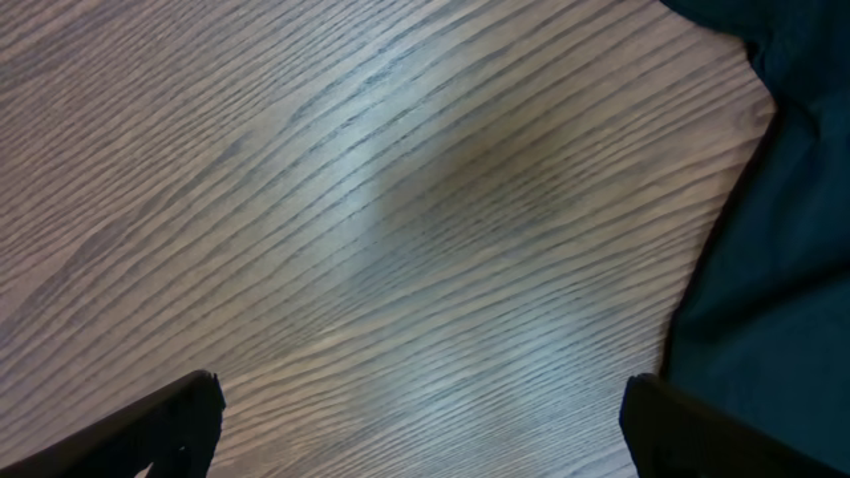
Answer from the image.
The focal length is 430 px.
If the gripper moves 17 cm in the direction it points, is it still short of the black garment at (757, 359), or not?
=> No
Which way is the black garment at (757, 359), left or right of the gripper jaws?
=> Pretty sure it's right.
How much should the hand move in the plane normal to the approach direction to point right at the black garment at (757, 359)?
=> You'd move 20.1 cm to the right and 10.2 cm down.
